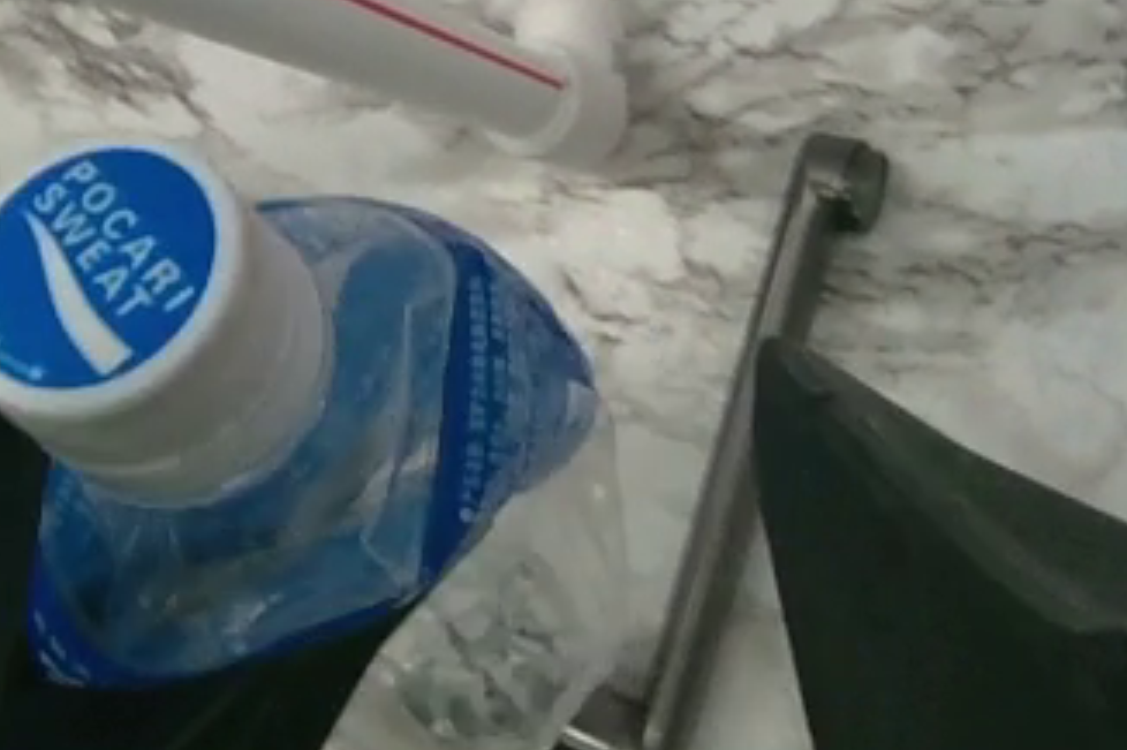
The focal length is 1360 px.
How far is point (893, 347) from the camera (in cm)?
37.3
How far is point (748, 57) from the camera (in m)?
0.403
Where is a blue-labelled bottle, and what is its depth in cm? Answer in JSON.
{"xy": [309, 409], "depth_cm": 13.7}
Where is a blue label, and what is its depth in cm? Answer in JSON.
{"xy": [91, 264], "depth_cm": 12.3}
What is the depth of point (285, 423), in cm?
13.4
